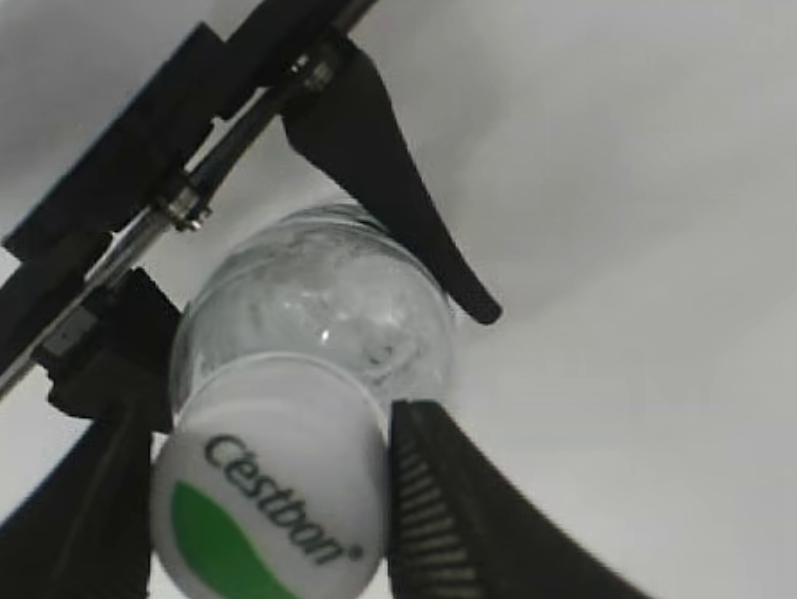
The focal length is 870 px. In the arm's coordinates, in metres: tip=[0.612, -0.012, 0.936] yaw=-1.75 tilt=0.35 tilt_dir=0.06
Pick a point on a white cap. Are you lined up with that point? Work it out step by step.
White cap: at (268, 515)
Spot straight below the gripper: (273, 470)
Offset right in the picture ≈ 0.000 m
Offset up in the picture ≈ -0.005 m
Picture right, in the arm's axes = (cos(yaw), sin(yaw)) = (cos(-1.75), sin(-1.75)) = (-0.178, -0.984)
Picture up, in the arm's axes = (-sin(yaw), cos(yaw)) = (0.984, -0.178)
Move = offset right · picture right + offset up · picture up = 0.000 · (-0.178, -0.984) + (-0.005) · (0.984, -0.178) = (-0.005, 0.001) m
New position = tip + move = (0.612, -0.012) + (-0.005, 0.001) = (0.607, -0.011) m
Length of the move = √((-0.005)² + 0.001²) = 0.005 m
Lined up (within 0.02 m)? 0.005 < 0.02, so yes
